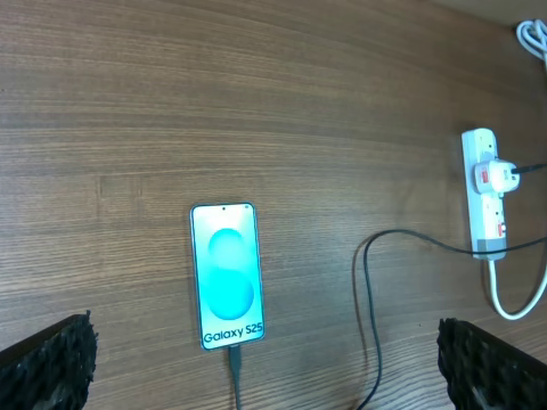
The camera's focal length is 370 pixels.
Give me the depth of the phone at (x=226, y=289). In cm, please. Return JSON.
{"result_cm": 38.0}
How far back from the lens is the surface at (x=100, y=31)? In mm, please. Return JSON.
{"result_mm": 359}
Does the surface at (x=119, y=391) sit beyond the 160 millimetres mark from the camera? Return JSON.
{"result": true}
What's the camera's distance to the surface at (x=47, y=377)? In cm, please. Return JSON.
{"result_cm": 7.6}
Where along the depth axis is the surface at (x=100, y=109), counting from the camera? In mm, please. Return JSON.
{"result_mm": 351}
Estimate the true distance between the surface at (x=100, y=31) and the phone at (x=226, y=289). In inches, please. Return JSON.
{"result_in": 11.2}
